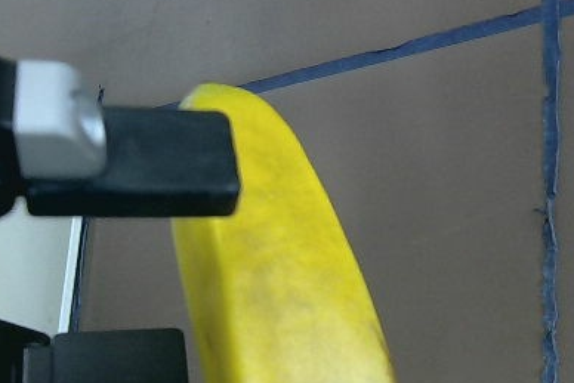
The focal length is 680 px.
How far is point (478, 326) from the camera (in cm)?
36.7
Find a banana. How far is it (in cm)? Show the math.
Pixel: (289, 331)
Endpoints: (203, 366), (381, 329)
Size in pixels = sqrt((381 - 203)**2 + (366 - 329)**2) = 182 px
Actual size ~ 3.8 cm
Depth = focal length * actual size / size in pixels = 680 * 3.8 / 182 = 14.2 cm
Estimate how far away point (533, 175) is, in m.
0.362
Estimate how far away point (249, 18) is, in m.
0.517
